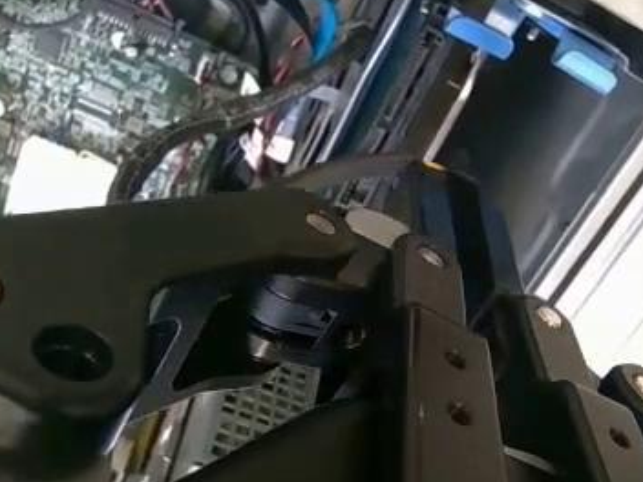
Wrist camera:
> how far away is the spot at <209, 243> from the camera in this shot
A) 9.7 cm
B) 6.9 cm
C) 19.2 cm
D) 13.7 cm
A) 9.7 cm
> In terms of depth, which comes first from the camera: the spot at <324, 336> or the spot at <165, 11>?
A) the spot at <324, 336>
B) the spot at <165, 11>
A) the spot at <324, 336>
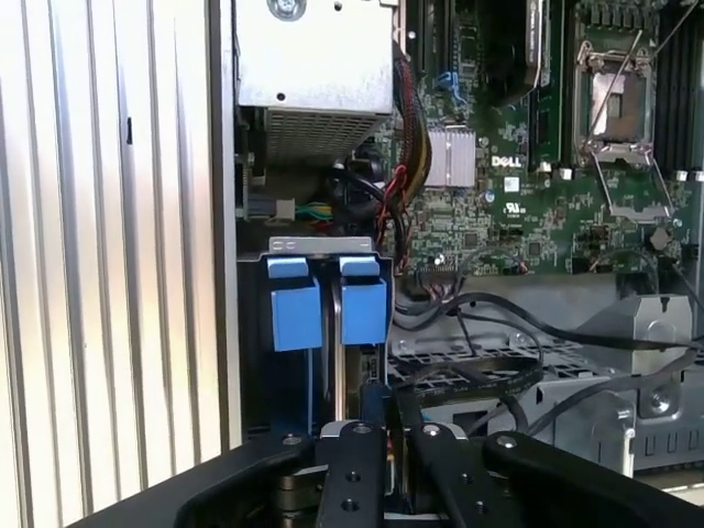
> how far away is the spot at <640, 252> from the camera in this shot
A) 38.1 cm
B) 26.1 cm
A) 38.1 cm
